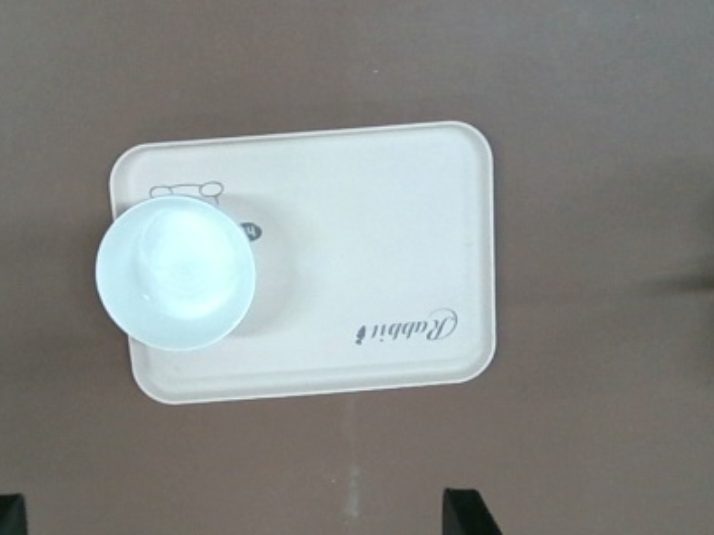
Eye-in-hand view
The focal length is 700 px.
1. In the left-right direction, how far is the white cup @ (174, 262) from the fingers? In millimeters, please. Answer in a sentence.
Centering the tool tip on the white cup @ (174, 262) calls for a sideways translation of 77 mm left.
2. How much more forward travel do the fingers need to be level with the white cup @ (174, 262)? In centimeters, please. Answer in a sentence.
To be level with the white cup @ (174, 262), the gripper must still advance 40.3 cm.
